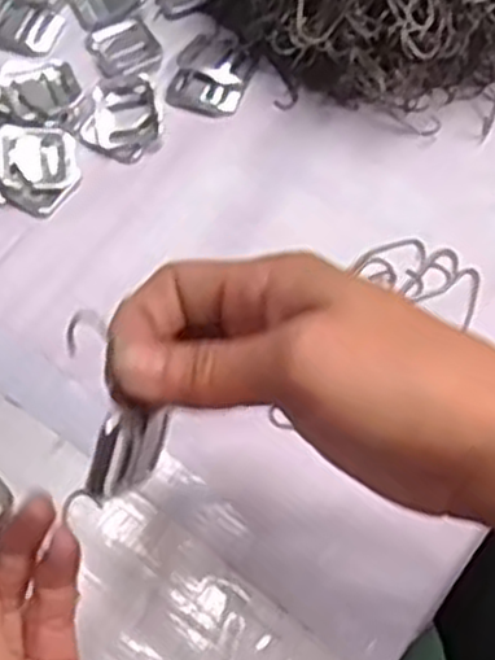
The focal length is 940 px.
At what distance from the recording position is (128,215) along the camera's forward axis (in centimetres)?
42.9

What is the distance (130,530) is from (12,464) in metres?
0.058

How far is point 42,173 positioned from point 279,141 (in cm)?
11.2

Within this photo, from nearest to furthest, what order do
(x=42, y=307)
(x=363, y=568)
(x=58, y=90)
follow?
(x=363, y=568)
(x=42, y=307)
(x=58, y=90)

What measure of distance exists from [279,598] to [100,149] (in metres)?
0.222

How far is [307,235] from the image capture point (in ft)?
1.406

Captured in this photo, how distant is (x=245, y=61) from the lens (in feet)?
1.533

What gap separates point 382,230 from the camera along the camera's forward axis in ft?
1.423

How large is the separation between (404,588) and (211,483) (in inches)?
3.41

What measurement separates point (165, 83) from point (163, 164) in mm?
46

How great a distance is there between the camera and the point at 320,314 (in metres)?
0.244

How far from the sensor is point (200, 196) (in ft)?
1.429

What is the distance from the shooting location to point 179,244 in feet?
1.396

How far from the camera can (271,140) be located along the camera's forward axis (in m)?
0.453

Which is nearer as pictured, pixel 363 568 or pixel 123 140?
pixel 363 568

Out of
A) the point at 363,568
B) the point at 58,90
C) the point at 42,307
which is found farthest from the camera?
the point at 58,90

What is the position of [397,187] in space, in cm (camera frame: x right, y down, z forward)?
(7.0, -6.6, 44.3)

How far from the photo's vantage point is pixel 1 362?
40.2 cm

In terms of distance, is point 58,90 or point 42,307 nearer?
point 42,307

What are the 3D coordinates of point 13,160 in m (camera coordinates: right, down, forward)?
(-0.107, -0.078, 0.436)

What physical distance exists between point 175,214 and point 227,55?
0.092 meters

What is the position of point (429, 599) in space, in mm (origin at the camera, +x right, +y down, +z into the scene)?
(71, 106, 367)

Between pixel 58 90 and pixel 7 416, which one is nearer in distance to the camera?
pixel 7 416
